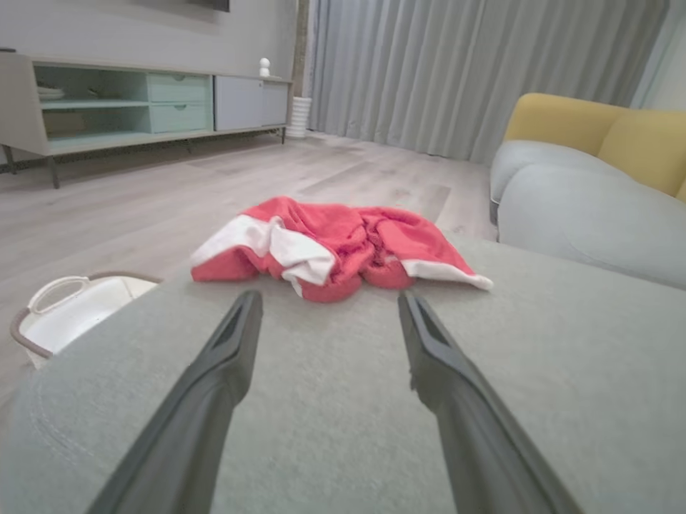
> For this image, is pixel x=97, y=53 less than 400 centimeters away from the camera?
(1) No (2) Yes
(2)
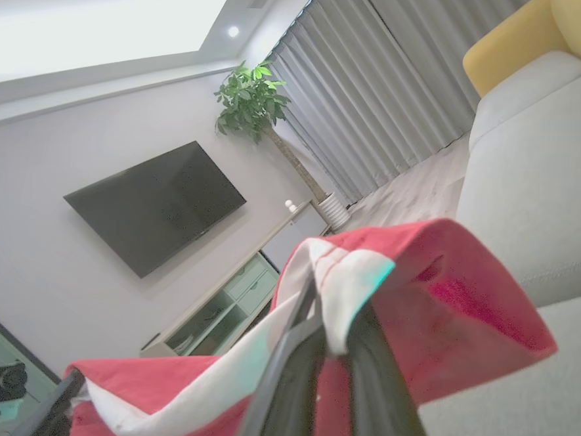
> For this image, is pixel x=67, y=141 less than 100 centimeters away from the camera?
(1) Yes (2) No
(2)
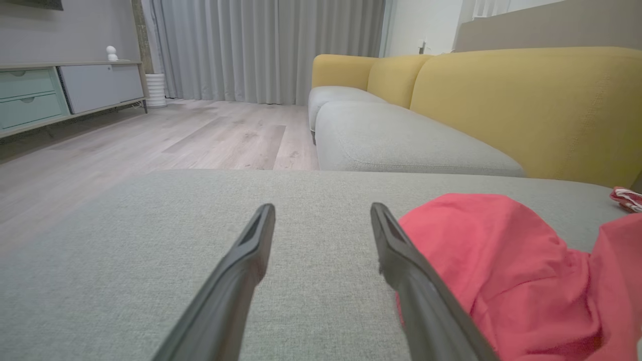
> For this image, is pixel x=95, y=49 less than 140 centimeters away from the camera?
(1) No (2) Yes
(1)
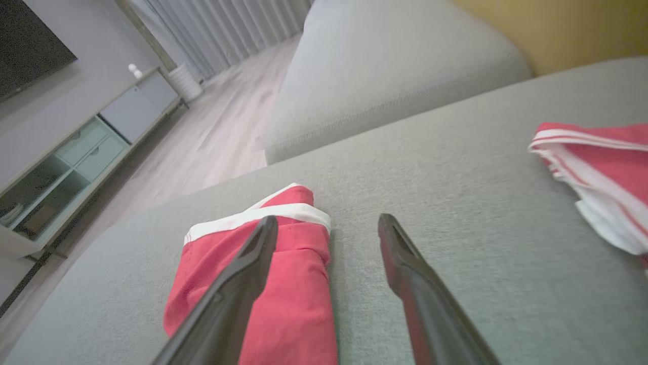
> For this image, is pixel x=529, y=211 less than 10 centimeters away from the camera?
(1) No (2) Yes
(1)
